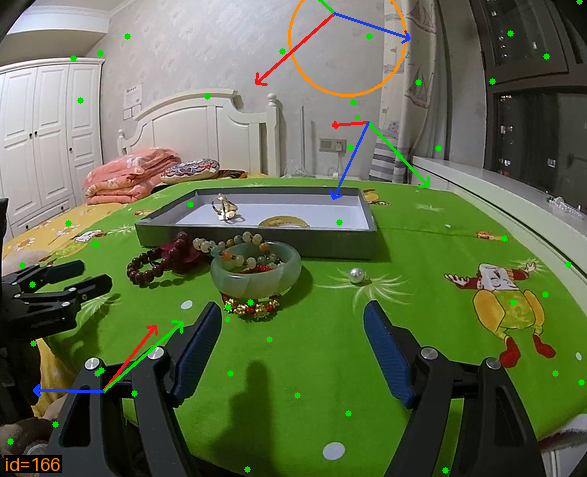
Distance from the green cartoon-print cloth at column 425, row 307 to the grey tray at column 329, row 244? 0.11 m.
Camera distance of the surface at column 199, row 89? 1.37 m.
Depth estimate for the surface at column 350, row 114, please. 1.33 m.
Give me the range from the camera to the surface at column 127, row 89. 1.48 m.
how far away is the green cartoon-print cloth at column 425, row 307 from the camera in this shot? 0.16 m.
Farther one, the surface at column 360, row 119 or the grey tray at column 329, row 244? The surface at column 360, row 119.
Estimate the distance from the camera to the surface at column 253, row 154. 1.53 m.
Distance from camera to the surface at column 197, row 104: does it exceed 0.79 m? Yes.
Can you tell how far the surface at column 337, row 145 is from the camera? 1.43 m.
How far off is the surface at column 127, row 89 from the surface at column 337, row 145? 1.99 m.
